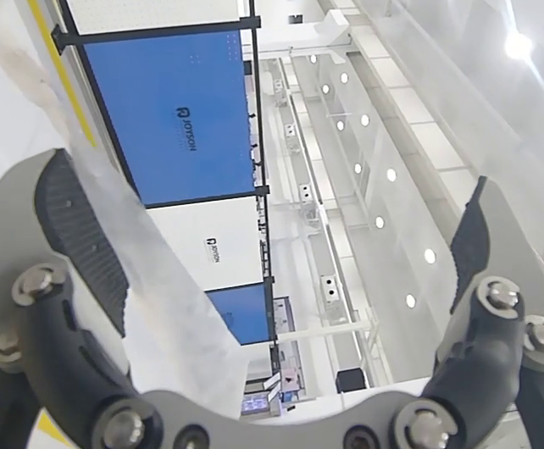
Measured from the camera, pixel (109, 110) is 2.58 m away.
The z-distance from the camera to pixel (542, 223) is 8.08 m.
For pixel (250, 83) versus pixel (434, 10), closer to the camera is pixel (250, 83).
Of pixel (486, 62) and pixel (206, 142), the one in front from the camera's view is pixel (206, 142).
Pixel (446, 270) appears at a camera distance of 8.94 m.
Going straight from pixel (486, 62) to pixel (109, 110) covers 9.20 m.
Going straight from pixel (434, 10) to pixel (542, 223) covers 6.19 m.
